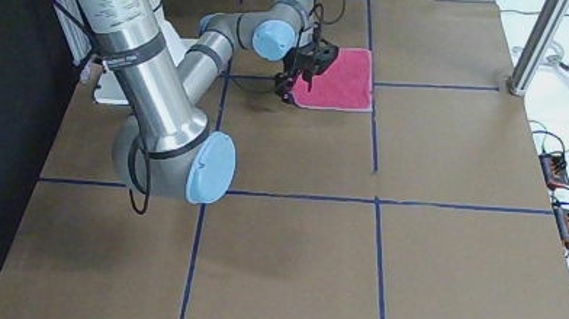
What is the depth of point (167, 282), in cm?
111.6
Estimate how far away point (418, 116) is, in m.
1.392
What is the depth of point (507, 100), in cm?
142.0
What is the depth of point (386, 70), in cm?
149.6
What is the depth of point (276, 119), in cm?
138.5
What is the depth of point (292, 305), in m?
1.084
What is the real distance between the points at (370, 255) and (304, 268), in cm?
14.9
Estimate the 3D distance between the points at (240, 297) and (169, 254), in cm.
18.9
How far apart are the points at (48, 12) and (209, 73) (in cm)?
56.3
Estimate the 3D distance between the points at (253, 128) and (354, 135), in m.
0.259
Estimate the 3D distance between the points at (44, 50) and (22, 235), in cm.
55.9
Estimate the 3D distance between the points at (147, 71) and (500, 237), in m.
0.844
